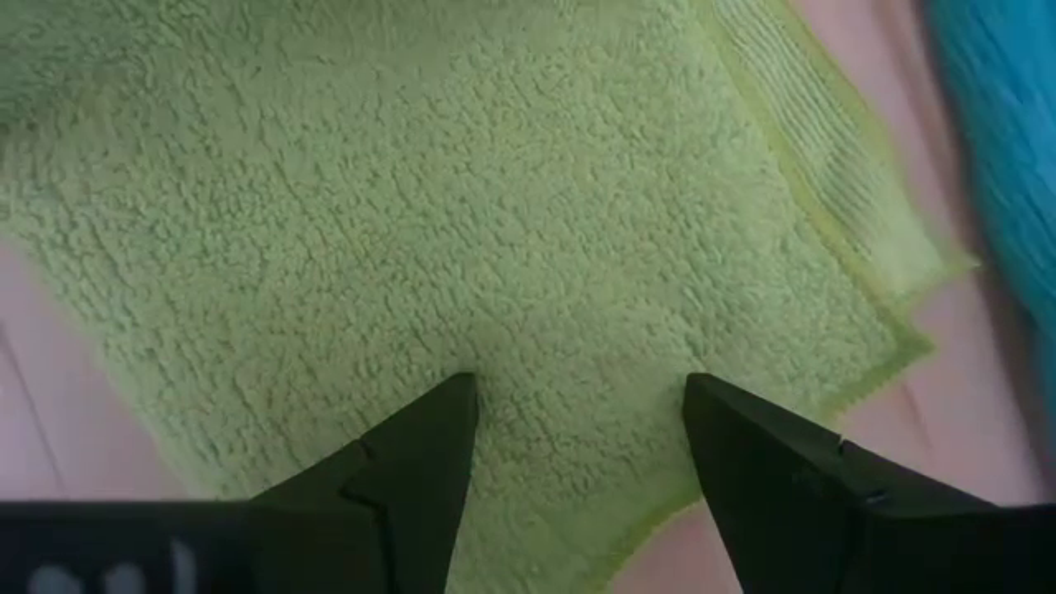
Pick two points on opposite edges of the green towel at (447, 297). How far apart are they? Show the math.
Actual size ≈ 18.2 cm
Edge pixels: (60, 297), (911, 297)
Size in the image = 911 − 60 = 851 px
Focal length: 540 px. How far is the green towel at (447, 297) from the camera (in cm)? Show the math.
Depth = focal length × actual size / size in the image = 540 × 18.2 / 851 = 11.5 cm
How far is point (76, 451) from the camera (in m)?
0.10
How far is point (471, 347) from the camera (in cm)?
11.3
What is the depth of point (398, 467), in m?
0.07
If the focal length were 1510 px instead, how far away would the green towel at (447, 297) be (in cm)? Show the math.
Depth = focal length × actual size / size in the image = 1510 × 18.2 / 851 = 32.3 cm
